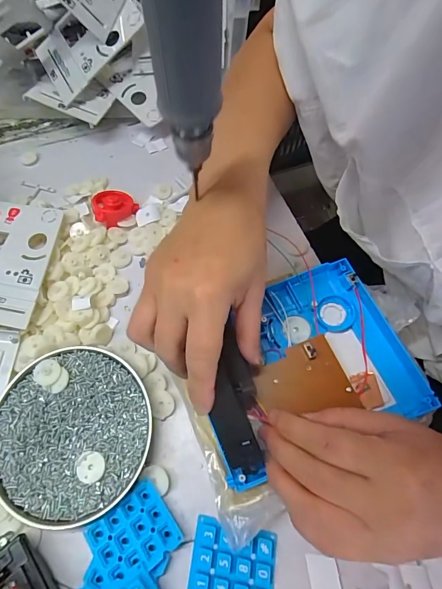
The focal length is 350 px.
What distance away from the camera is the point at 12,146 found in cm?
47.2

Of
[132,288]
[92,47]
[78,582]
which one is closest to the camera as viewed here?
[78,582]

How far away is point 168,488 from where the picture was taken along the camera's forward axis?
0.290 meters

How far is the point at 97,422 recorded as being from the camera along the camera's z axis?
0.305 m

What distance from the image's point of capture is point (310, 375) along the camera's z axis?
0.294 metres

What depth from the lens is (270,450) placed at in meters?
0.258

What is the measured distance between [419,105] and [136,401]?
0.307 meters

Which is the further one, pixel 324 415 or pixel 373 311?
pixel 373 311

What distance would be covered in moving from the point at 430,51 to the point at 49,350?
1.187ft

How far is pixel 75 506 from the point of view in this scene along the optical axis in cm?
26.8

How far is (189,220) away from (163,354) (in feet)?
0.312

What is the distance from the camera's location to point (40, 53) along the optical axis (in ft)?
1.480

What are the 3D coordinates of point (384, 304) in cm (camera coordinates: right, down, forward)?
(14.2, 0.8, 33.8)

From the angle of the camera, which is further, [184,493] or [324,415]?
[184,493]

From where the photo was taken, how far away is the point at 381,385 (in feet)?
0.994

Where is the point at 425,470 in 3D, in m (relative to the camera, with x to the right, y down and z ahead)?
(0.109, 0.095, 0.214)

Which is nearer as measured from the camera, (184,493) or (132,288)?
(184,493)

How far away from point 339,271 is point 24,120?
477 mm

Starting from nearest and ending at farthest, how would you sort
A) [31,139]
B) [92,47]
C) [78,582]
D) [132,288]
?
[78,582]
[132,288]
[92,47]
[31,139]

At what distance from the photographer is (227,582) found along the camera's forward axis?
263mm

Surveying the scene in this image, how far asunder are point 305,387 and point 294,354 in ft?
0.088

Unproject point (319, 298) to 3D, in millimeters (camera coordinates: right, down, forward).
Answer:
(83, 3, 324)

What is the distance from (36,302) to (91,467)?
0.537 ft
